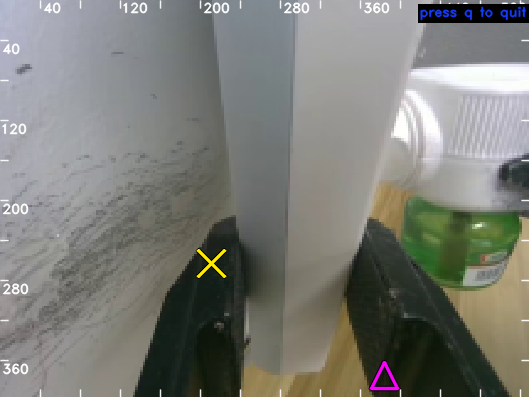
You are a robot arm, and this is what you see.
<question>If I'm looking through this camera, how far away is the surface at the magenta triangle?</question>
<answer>2.5 in</answer>
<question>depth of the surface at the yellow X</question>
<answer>2.7 in</answer>
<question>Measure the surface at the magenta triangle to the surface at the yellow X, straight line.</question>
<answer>1.6 in</answer>
